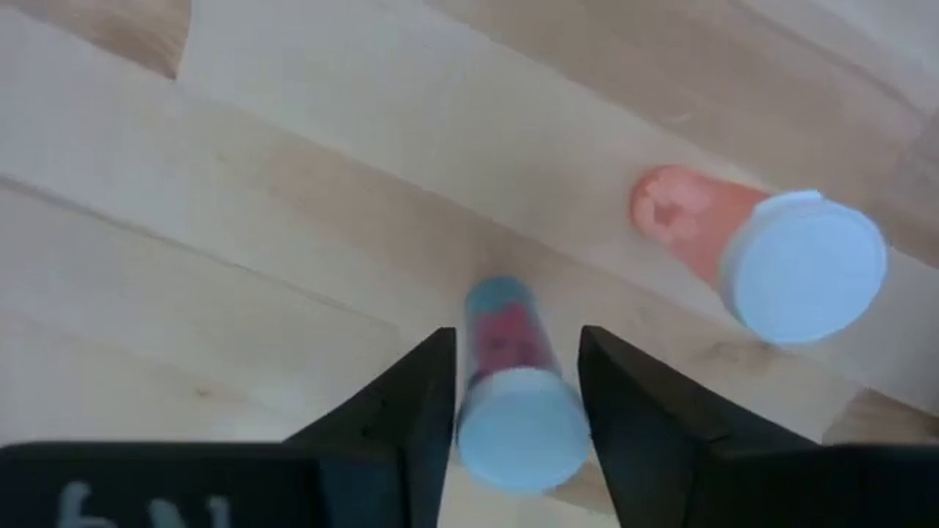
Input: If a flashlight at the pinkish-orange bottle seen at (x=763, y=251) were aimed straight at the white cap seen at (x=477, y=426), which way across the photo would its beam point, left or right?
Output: left
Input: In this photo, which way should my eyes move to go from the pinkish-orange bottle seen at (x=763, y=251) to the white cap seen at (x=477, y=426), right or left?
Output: left
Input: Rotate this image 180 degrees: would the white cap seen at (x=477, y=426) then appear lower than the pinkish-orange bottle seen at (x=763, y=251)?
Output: no
